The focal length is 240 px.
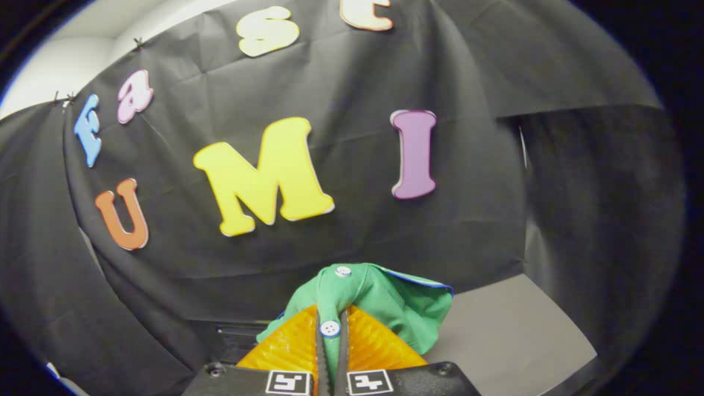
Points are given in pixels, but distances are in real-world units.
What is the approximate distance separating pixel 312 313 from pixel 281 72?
676 millimetres

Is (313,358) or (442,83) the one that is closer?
(313,358)

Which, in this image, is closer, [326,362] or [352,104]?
[326,362]

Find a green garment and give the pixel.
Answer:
(389, 299)

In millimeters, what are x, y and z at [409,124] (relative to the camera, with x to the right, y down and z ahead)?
(163, -237, 631)

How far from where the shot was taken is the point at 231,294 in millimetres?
707

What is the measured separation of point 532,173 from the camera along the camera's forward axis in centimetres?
59.5

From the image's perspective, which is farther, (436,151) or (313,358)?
(436,151)

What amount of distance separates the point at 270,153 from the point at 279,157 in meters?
0.029

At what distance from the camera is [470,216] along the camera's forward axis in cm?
69.5

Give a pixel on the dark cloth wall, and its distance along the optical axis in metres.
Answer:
[328, 238], 0.691 metres

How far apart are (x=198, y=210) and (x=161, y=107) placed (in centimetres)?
42.9

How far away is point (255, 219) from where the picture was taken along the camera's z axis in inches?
25.69

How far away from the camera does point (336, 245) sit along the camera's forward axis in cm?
69.9

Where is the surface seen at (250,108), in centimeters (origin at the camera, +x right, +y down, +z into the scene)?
(-27.4, -29.1, 57.7)

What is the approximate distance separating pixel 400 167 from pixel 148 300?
1214 millimetres

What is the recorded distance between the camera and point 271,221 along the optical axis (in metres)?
0.658

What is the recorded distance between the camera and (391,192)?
0.678m

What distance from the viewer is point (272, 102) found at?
0.581m
